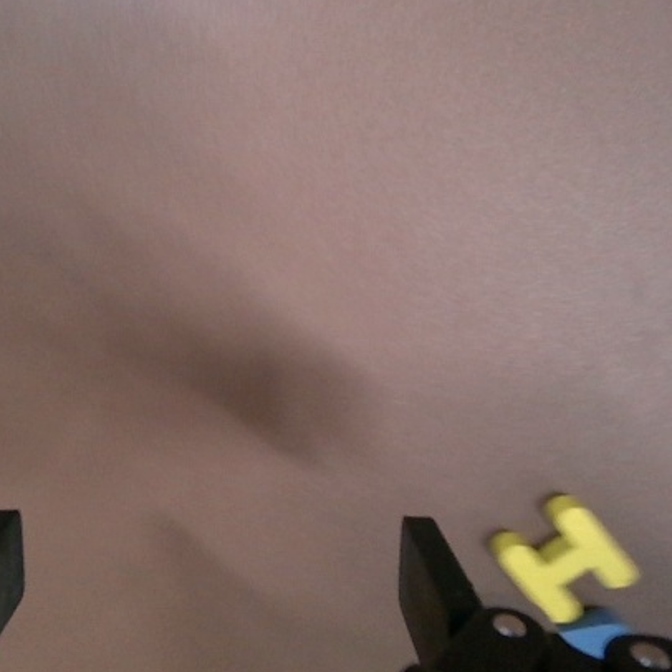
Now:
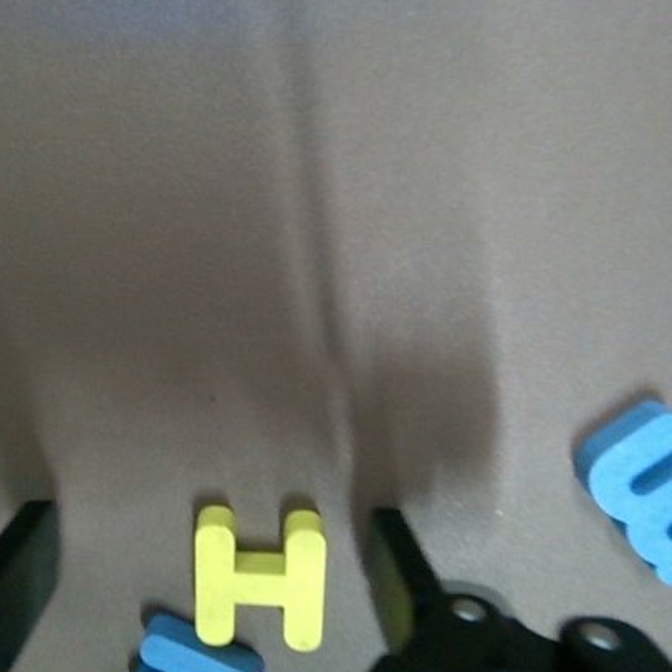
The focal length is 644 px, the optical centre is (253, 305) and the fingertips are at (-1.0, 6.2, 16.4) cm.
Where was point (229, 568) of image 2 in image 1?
[538, 566]
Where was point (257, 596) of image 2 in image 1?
[569, 572]
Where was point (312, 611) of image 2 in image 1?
[615, 558]
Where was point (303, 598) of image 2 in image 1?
[599, 552]
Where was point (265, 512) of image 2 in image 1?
[530, 516]
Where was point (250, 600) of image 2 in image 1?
[567, 577]
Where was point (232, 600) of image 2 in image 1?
[555, 584]
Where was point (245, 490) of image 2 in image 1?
[509, 511]
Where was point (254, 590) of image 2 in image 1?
[564, 569]
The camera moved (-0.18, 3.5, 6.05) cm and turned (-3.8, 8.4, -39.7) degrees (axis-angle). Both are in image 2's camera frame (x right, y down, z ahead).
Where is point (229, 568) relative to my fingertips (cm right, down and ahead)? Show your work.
In image 1: (538, 566)
Lens distortion: small, but the point shifts too little to triangulate reliably
Depth by eye ~ 14.4 cm
Right of the camera = (x - centre x) * depth / focal length = (229 - 253) * 14.4 / 644 = -0.5 cm
Down from the camera = (y - centre y) * depth / focal length = (568 - 305) * 14.4 / 644 = 5.9 cm
Offset = (right, down, depth) - fingertips = (-0.5, 5.9, 14.4) - (-1.0, 6.2, 16.4) = (0.5, -0.3, -2.0) cm
Between the fingers? yes
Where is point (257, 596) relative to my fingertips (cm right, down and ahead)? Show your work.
In image 1: (569, 572)
Lens distortion: small, but the point shifts too little to triangulate reliably
Depth by eye ~ 14.6 cm
Right of the camera = (x - centre x) * depth / focal length = (257 - 253) * 14.6 / 644 = 0.1 cm
Down from the camera = (y - centre y) * depth / focal length = (596 - 305) * 14.6 / 644 = 6.6 cm
Offset = (right, down, depth) - fingertips = (0.1, 6.6, 14.6) - (-1.0, 6.2, 16.4) = (1.1, 0.4, -1.8) cm
Between the fingers? yes
